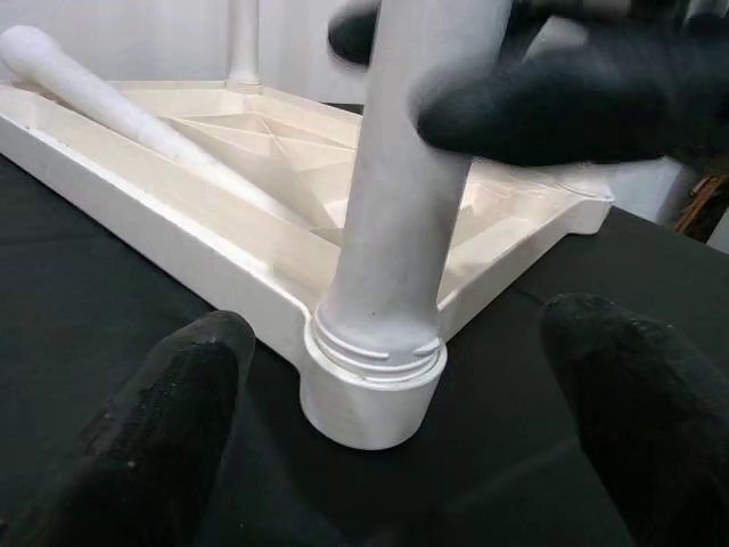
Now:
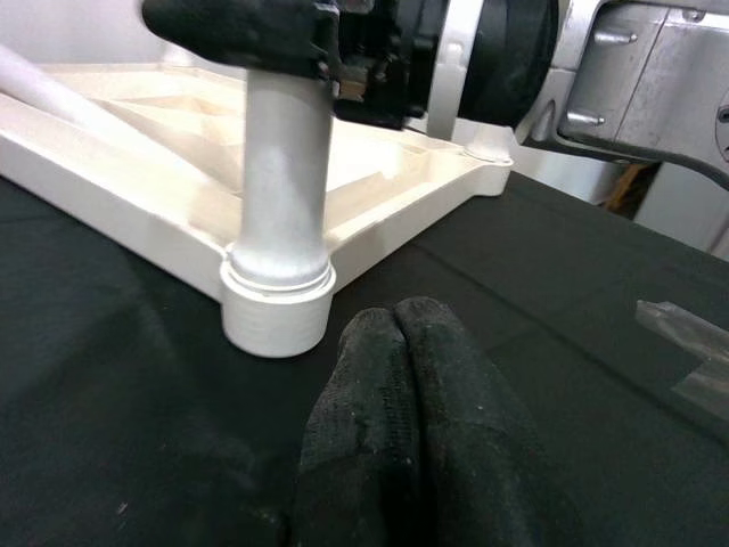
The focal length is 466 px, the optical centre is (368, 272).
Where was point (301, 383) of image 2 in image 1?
[401, 489]
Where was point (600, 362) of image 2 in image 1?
out of view
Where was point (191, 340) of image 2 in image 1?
[264, 419]
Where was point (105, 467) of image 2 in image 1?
out of view
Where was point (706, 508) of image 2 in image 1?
out of view
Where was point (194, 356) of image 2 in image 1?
[268, 442]
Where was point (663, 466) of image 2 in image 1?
out of view
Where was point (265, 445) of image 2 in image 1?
out of view
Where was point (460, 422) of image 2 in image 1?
on the gripper
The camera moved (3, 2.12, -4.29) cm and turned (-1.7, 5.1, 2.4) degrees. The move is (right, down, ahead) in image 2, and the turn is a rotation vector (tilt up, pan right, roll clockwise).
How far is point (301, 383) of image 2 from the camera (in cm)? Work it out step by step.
In image 1: (401, 489)
Lens distortion: small
Without the rotation = (401, 489) rotated by (1.7, -5.1, -2.4) degrees = (368, 471)
Shift in y = 471 - 383 = 88 px
Pixels from centre = 471 - 272 = 199 px
Depth = (focal length · move down - pixels from centre · move ahead) / shift = (466 · 2.12 - 199 · (-4.29)) / 88 = (987.92 - (-853.71)) / 88 = 1841.63 / 88 = 20.9 cm
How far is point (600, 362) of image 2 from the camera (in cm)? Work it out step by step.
In image 1: out of view, so can't triangulate
Depth by eye ≈ 26.3 cm
